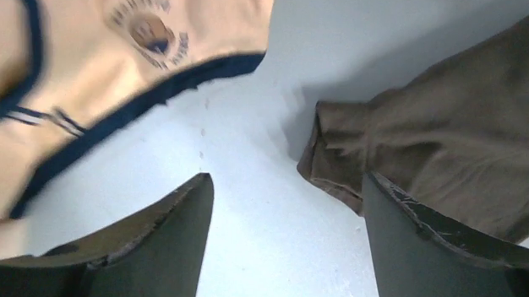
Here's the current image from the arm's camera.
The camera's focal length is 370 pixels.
Input: Is the brown fabric at [479, 137] still farther away than 6.6 inches along the line the tool tip is pointing?
Output: No
Input: Please report the left/right offset of the brown fabric at [479, 137] from the gripper. Roughly is fine.
Output: The side-to-side move that centers the gripper on the brown fabric at [479, 137] is 5 inches to the right.
